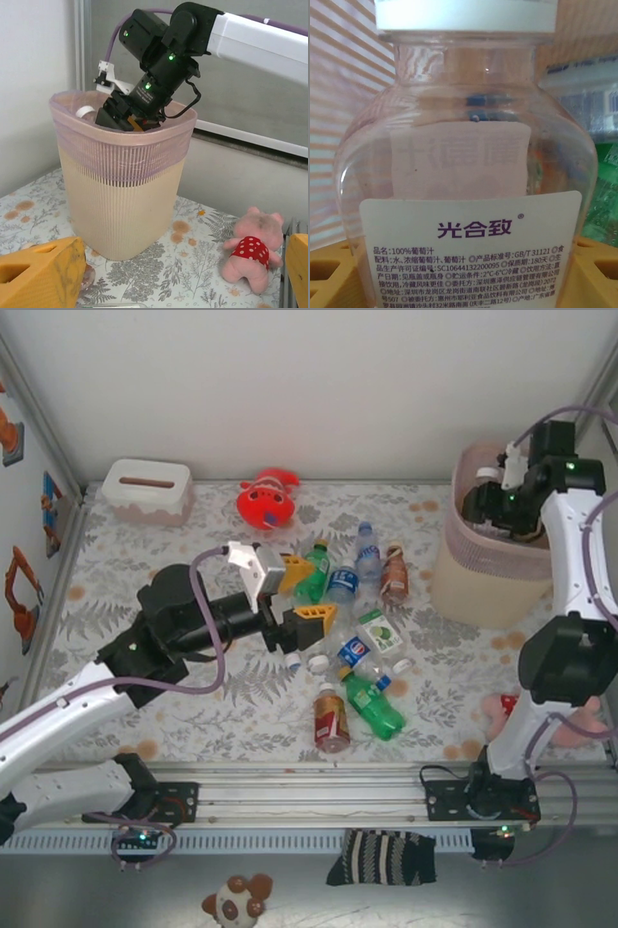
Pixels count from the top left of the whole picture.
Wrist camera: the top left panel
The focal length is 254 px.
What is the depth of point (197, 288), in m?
0.498
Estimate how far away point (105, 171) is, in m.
0.419
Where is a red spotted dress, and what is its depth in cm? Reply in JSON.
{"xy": [253, 248], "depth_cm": 52.3}
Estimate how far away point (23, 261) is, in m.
0.072
